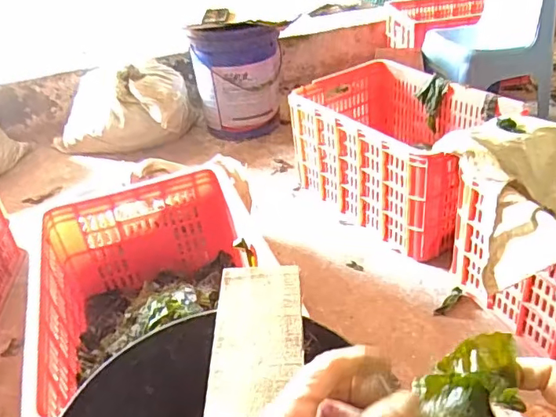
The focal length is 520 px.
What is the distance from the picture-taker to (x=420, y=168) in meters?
1.040

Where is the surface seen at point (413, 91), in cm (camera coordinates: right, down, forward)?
(37.0, -32.0, 139.7)

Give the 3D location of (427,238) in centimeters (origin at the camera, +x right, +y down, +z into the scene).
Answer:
(32.8, 6.6, 112.0)

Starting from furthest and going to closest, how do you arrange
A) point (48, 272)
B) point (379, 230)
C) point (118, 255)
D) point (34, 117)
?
point (34, 117) > point (379, 230) > point (118, 255) > point (48, 272)

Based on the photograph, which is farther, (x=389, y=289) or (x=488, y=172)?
(x=389, y=289)

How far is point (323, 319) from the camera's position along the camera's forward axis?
1.067m

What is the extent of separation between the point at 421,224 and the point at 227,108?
0.845m

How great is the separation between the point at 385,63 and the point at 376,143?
0.395 meters

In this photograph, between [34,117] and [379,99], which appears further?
[34,117]

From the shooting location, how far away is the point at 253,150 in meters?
1.697

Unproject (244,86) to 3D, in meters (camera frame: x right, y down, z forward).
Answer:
(-0.107, -0.392, 1.683)

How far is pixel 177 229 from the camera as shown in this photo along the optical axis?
3.596 ft

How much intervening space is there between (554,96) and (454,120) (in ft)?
2.278

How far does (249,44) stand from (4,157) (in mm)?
906

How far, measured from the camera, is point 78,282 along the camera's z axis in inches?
41.60

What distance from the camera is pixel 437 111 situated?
1.330 metres

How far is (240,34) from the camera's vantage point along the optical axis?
1.562m

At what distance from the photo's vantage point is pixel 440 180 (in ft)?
3.469

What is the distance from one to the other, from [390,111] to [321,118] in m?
0.339

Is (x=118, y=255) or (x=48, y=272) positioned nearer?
(x=48, y=272)

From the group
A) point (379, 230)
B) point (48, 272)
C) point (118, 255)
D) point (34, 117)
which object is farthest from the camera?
point (34, 117)

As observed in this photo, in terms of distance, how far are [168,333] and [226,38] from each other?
1168 mm

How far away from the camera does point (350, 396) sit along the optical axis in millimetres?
294
